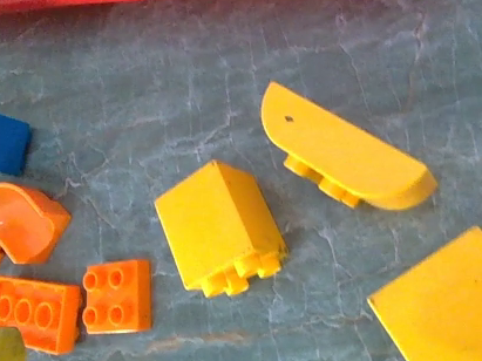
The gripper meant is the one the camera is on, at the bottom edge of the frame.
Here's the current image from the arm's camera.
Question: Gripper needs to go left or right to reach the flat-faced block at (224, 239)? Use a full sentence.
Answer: To center on the flat-faced block at (224, 239), the arm must translate left.

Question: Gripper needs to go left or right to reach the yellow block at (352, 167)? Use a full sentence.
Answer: To center on the yellow block at (352, 167), the arm must translate right.

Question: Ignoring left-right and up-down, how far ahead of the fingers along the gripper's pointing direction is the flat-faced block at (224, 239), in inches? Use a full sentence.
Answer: Along where the gripper points, the separation between its tips and the flat-faced block at (224, 239) is 2.7 in.

